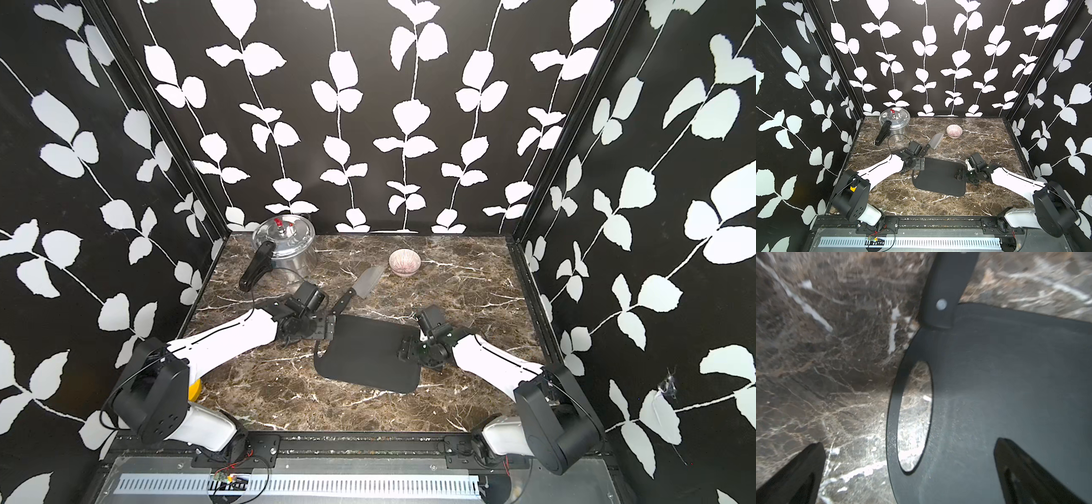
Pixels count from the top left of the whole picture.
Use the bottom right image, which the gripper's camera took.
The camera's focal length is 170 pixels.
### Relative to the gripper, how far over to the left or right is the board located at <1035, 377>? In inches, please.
Right 5.0 in.

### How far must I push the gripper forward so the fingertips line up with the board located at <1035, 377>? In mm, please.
Approx. 77 mm.

